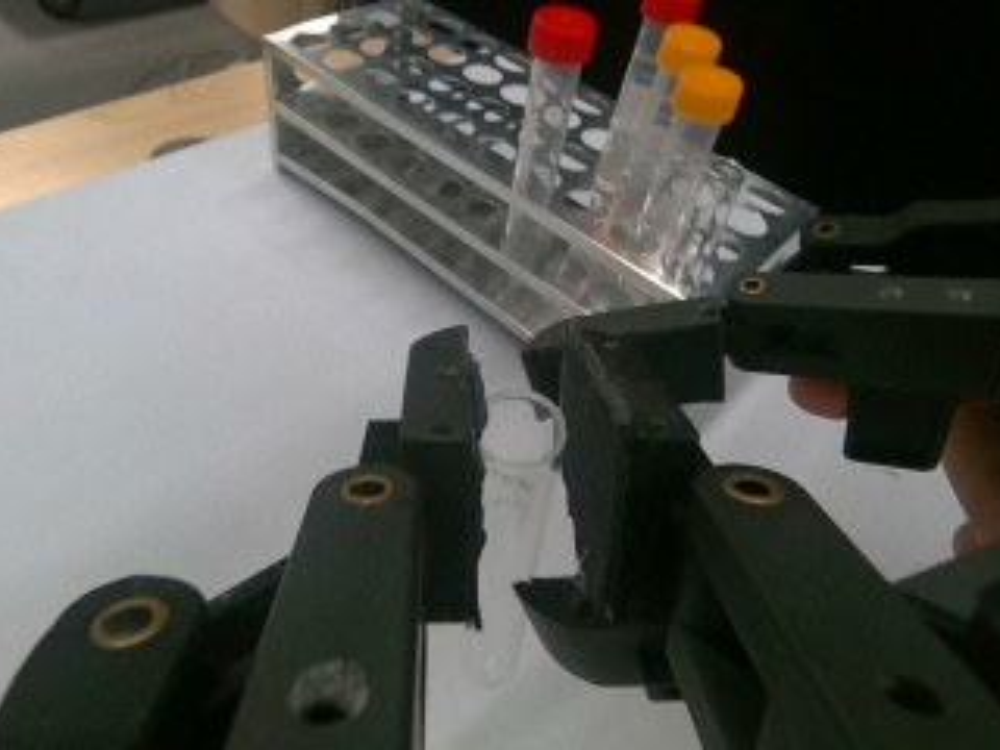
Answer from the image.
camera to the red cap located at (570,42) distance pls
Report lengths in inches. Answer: 8.6 in
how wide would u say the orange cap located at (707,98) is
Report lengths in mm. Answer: 21 mm
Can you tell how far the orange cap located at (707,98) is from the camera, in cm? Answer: 22.1 cm
